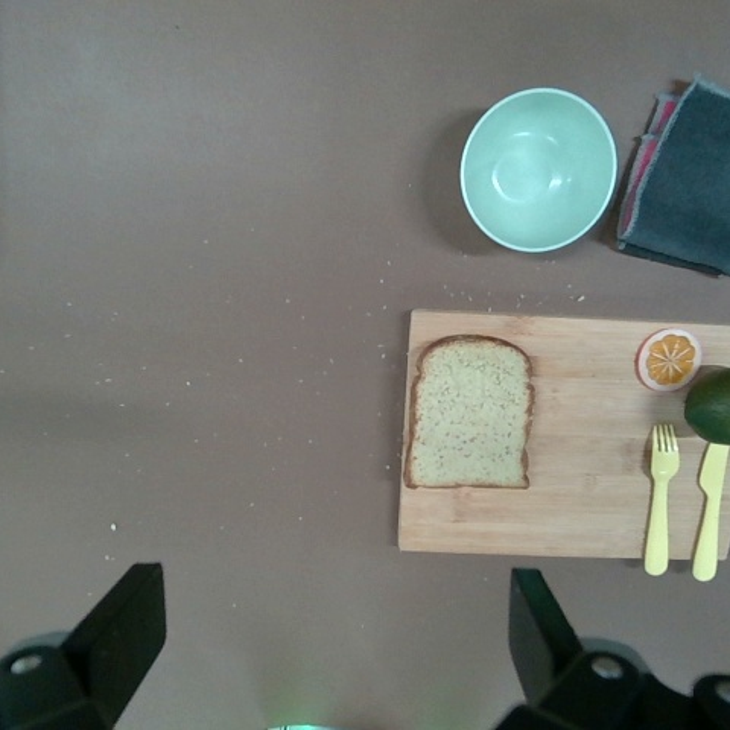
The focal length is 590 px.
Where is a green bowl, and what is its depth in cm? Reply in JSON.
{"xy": [540, 152], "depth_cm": 47.8}
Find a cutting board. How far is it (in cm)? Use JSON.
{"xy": [581, 508], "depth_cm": 56.5}
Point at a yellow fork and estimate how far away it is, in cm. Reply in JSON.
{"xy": [666, 463], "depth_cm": 54.1}
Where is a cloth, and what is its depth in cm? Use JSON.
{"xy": [714, 148], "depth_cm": 47.7}
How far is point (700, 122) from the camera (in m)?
0.473
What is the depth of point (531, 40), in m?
0.471
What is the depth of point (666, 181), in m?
0.482
